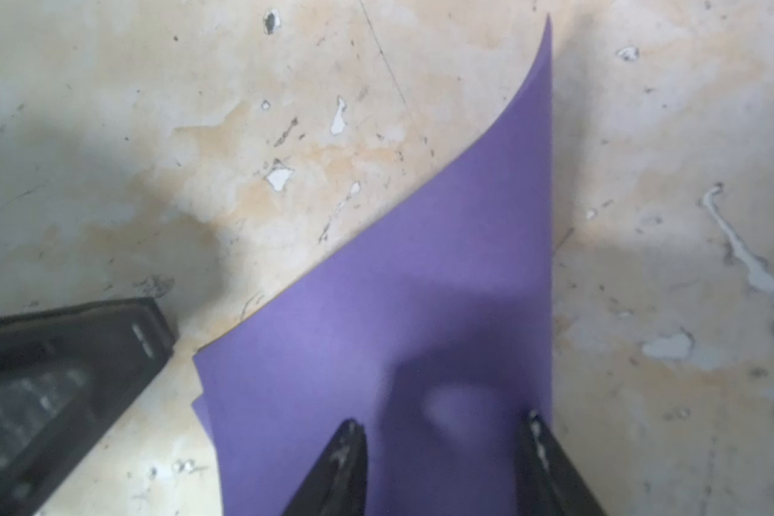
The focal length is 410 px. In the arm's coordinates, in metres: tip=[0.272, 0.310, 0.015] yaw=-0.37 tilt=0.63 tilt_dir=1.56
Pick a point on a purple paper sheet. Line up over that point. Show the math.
Purple paper sheet: pixel (405, 341)
Going straight down, the gripper lands at: (435, 434)
Error right in the picture: about -0.008 m
Error up in the picture: about 0.021 m
Picture right, in the arm's axes = (cos(yaw), sin(yaw)) = (cos(-0.37), sin(-0.37)) = (0.932, -0.362)
Picture up, in the arm's axes = (-sin(yaw), cos(yaw)) = (0.362, 0.932)
Move = error right * picture right + error up * picture up = -0.008 * (0.932, -0.362) + 0.021 * (0.362, 0.932) = (0.000, 0.022) m
Goal = tip + move = (0.272, 0.310) + (0.000, 0.022) = (0.272, 0.332) m
Distance to move = sqrt(0.000^2 + 0.022^2) = 0.022 m
Lined up before moving (within 0.02 m)? 0.022 >= 0.02, so no
